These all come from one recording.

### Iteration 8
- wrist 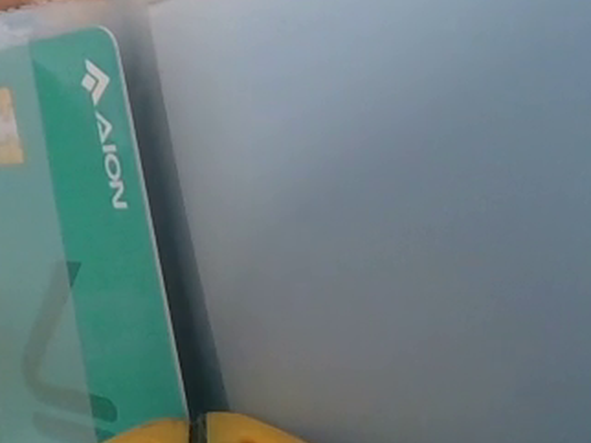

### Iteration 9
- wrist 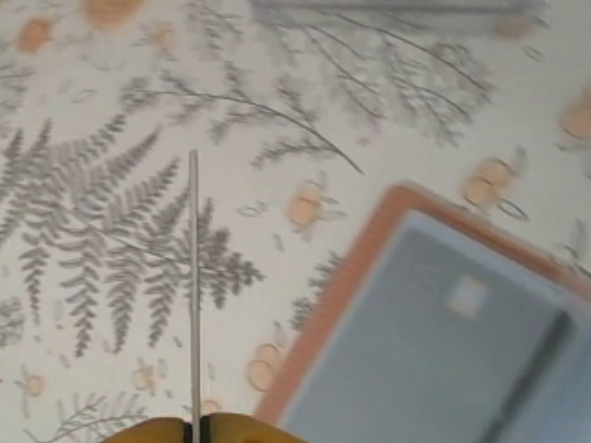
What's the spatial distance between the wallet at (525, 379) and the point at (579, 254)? 40 mm
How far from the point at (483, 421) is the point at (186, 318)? 114 mm
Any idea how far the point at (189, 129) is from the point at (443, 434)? 152 mm
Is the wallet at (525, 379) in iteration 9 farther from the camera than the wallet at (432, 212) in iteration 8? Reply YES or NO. YES
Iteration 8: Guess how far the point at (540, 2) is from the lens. 64 mm
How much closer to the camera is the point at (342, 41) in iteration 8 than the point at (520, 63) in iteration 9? 170 mm
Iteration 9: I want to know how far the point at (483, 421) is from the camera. 218 mm
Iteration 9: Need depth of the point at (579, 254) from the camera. 225 mm
